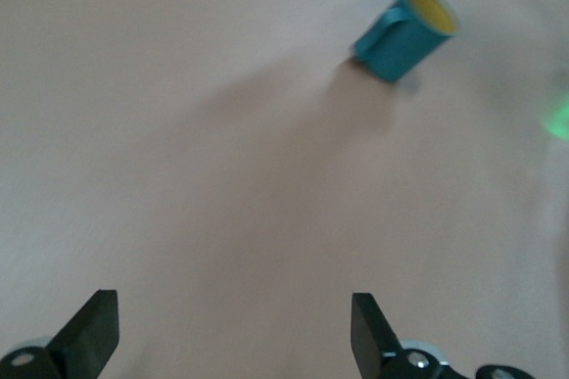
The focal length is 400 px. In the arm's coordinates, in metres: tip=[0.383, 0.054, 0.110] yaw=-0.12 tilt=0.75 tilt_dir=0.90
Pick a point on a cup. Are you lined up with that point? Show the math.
Cup: pixel (419, 22)
Going straight down, the gripper lands at: (166, 330)
Gap right in the picture ~ 0.233 m
Gap up in the picture ~ 0.315 m
Picture right, in the arm's axes = (cos(yaw), sin(yaw)) = (cos(-0.12), sin(-0.12)) = (0.993, -0.120)
Picture up, in the arm's axes = (-sin(yaw), cos(yaw)) = (0.120, 0.993)
Move = gap right * picture right + gap up * picture up = 0.233 * (0.993, -0.120) + 0.315 * (0.120, 0.993) = (0.269, 0.285) m
New position = tip + move = (0.383, 0.054) + (0.269, 0.285) = (0.652, 0.339) m
Length of the move = sqrt(0.269**2 + 0.285**2) = 0.392 m
Lined up (within 0.02 m)? 0.392 >= 0.02, so no
